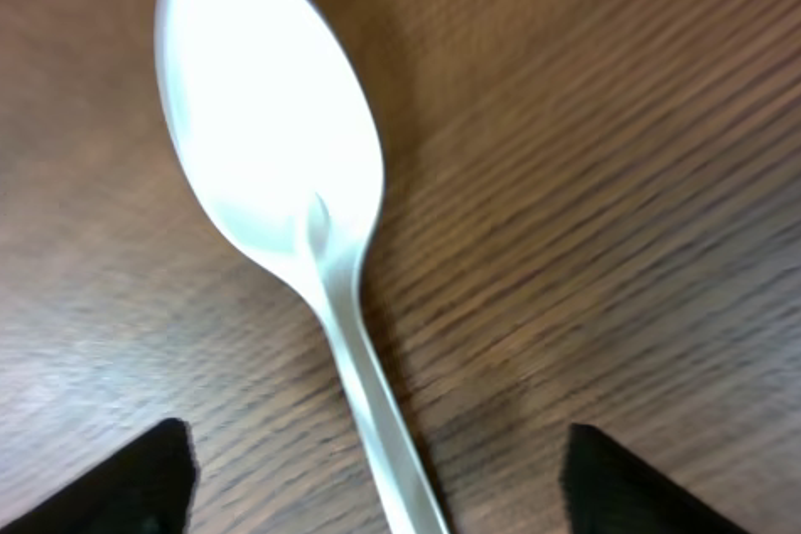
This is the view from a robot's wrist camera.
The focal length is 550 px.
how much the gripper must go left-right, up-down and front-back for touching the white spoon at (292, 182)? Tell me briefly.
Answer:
17 millimeters left, 37 millimeters up and 34 millimeters forward from the fingertips.
